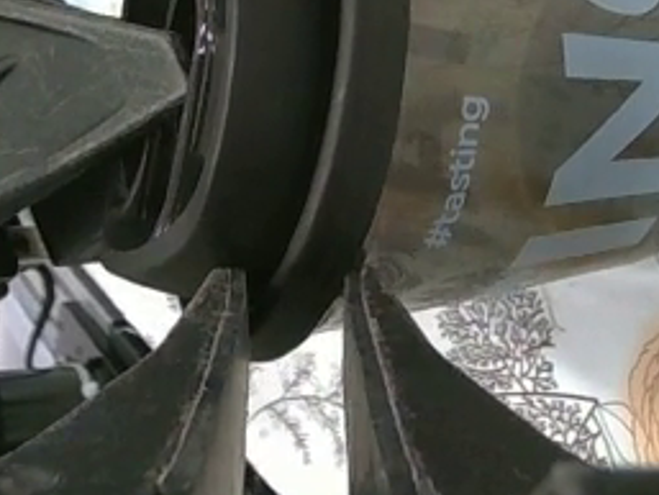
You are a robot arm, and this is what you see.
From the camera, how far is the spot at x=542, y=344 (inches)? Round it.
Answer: Its depth is about 10 in.
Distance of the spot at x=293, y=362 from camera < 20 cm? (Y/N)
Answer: N
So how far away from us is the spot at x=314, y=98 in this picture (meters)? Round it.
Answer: Roughly 0.14 m from the viewpoint.
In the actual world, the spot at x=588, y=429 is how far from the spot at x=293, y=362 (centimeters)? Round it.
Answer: Roughly 14 cm.
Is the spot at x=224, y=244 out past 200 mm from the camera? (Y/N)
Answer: N
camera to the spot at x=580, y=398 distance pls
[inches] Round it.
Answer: Maybe 9 in.
